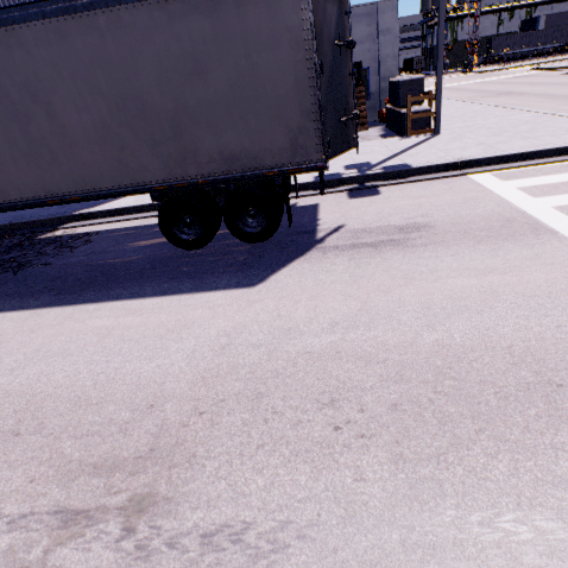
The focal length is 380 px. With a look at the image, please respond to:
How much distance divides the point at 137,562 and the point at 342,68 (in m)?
7.19

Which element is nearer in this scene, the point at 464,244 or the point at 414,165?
the point at 464,244

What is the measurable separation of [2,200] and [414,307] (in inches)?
301

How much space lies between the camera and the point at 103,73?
20.9 feet

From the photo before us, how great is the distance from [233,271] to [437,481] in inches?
180

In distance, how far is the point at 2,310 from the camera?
6479 mm

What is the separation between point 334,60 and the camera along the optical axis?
21.1ft

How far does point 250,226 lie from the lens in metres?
7.41

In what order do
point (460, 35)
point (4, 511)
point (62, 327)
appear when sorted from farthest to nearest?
point (460, 35) > point (62, 327) > point (4, 511)

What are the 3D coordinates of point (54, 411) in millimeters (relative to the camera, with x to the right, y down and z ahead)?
(-2335, 1324, 3956)

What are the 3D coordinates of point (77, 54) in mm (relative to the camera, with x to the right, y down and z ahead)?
(-3125, -3481, 6289)

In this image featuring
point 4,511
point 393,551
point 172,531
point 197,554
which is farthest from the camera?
point 4,511

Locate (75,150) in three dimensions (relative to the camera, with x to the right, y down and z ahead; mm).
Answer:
(-3566, -2266, 6973)

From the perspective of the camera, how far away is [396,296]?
483cm

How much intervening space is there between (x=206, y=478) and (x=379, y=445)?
4.54ft

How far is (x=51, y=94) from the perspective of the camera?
21.7 feet

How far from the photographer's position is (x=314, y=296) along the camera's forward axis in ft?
17.0

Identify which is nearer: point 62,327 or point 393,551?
point 393,551

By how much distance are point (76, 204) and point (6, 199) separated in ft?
15.3

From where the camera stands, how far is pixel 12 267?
8411 mm

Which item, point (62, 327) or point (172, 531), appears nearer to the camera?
point (172, 531)

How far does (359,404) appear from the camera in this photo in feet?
10.8

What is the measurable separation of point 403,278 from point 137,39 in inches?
209
